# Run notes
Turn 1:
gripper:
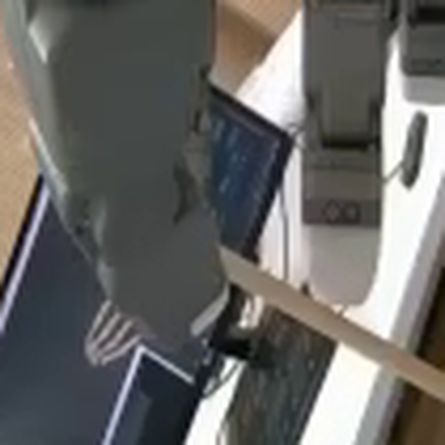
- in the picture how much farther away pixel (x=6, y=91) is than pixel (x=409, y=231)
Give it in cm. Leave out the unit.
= 201.9
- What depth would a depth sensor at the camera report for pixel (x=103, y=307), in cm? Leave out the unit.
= 90.7
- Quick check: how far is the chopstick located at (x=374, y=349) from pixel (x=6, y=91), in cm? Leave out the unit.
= 261.7
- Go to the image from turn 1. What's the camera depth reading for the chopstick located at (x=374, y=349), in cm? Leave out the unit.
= 15.9
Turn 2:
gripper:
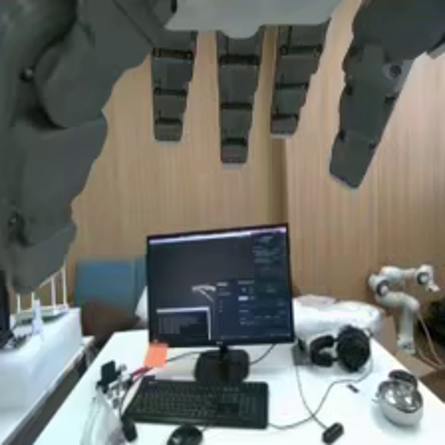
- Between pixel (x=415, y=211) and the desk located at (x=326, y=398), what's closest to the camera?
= desk located at (x=326, y=398)
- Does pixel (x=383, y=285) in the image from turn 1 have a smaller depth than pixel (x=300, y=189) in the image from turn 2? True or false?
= true
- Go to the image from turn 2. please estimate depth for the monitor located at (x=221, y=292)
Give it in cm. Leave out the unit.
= 100.7
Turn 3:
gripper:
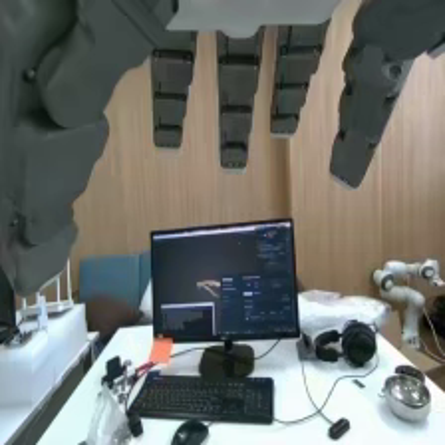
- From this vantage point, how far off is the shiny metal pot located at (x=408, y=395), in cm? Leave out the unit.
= 74.0
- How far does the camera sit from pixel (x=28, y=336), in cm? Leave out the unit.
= 97.7
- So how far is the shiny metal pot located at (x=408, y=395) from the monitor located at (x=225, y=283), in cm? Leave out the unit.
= 59.8
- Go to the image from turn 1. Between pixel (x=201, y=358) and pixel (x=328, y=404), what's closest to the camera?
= pixel (x=328, y=404)
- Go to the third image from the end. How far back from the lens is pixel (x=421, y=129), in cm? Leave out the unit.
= 57.9
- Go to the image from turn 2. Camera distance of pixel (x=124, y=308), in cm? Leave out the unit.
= 229.9
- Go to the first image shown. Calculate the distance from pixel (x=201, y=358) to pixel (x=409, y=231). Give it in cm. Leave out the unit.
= 42.9
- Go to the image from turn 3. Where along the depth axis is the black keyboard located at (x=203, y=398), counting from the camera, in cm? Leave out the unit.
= 84.7
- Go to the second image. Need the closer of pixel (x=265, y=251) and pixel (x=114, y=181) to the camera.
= pixel (x=265, y=251)
